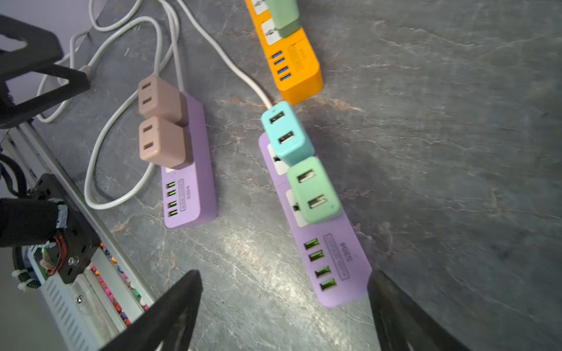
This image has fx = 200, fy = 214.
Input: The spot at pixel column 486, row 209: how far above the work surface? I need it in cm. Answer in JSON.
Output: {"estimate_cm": 0.0}
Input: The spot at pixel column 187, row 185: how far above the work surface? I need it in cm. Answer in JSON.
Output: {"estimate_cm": 3.1}
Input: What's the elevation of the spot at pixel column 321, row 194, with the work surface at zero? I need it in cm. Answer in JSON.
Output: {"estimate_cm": 7.7}
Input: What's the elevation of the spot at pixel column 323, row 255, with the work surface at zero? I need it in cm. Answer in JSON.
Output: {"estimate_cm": 3.1}
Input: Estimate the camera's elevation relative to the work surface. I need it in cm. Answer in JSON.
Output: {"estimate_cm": 20.9}
